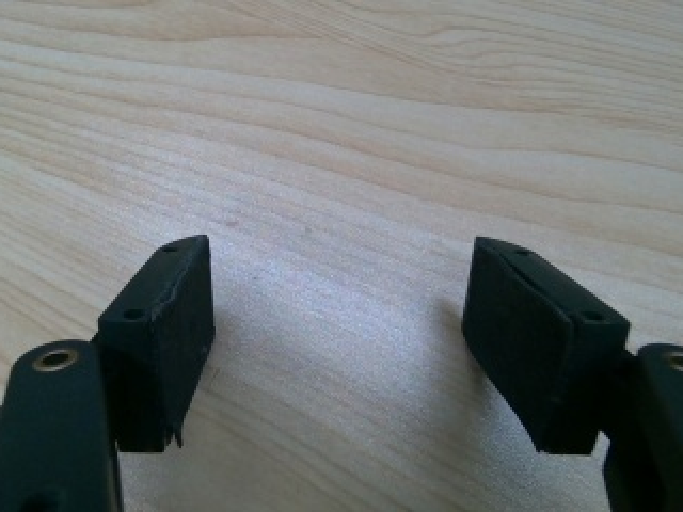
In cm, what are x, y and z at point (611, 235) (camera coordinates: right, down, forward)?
(7.0, -0.5, 12.6)

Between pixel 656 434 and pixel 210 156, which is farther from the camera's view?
pixel 210 156

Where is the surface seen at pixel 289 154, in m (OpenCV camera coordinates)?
(-0.015, -0.029, 0.131)

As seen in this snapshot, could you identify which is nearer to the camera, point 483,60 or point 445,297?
point 445,297

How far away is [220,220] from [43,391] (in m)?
0.07

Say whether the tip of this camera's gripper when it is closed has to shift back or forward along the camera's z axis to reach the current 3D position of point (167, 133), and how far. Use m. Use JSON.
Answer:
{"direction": "forward", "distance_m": 0.019}

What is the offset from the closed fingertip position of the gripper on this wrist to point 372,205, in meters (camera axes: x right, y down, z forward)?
(0.009, -0.020, 0.012)

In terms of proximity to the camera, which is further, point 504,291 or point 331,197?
point 331,197

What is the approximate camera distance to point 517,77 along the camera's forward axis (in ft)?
0.51

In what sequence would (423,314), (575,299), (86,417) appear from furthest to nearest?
(423,314) → (575,299) → (86,417)

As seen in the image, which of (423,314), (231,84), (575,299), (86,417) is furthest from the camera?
(231,84)

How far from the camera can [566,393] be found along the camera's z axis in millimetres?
70

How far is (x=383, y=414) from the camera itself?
9.9 cm

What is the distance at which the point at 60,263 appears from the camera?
10.9cm

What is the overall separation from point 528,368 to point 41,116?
14.5 centimetres

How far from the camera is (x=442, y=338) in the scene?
10.8 cm

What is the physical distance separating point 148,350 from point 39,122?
107 mm

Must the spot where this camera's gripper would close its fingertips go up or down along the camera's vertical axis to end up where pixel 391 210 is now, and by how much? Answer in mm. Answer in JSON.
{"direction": "up", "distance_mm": 19}

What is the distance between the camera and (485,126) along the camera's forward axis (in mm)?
142

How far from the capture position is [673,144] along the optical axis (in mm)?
144

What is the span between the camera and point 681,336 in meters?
0.11

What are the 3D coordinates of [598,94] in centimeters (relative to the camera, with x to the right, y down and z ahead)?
(8.0, -5.1, 15.2)

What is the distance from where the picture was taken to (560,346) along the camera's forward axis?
69 mm

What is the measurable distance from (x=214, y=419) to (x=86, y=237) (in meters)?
0.06

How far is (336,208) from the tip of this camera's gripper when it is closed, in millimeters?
22

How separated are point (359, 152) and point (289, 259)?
0.04m
